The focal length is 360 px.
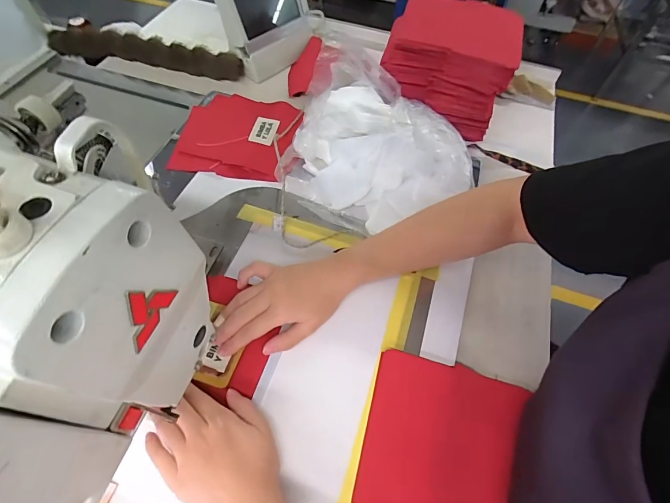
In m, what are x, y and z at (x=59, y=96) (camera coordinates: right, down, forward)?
(-0.377, -0.213, 0.497)

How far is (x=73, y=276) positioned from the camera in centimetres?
14.7

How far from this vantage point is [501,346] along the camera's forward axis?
0.425 meters

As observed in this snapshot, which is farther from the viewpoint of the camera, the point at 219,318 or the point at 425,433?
the point at 219,318

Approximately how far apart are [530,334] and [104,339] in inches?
17.15

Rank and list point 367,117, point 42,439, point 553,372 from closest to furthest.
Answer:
1. point 42,439
2. point 553,372
3. point 367,117

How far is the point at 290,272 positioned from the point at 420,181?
8.95 inches

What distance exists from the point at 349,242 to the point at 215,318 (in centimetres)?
18.0

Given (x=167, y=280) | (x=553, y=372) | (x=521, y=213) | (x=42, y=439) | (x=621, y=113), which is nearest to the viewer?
(x=42, y=439)

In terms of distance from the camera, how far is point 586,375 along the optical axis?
0.282 m

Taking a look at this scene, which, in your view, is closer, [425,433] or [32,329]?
[32,329]

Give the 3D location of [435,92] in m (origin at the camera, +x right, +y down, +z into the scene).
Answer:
(0.151, -0.240, 0.547)

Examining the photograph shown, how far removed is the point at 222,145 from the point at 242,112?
83 mm

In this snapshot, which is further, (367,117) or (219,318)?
(367,117)

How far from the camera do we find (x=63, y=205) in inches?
6.22

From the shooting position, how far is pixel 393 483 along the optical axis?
328 millimetres

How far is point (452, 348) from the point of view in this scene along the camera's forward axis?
403mm

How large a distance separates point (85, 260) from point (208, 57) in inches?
23.27

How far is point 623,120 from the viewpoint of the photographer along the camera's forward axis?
2.220 meters

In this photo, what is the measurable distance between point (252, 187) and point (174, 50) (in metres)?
0.337

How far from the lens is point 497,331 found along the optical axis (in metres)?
0.437

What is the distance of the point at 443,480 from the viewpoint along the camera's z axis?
33.2cm

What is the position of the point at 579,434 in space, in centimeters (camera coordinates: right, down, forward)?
(17.5, 13.1, 26.1)
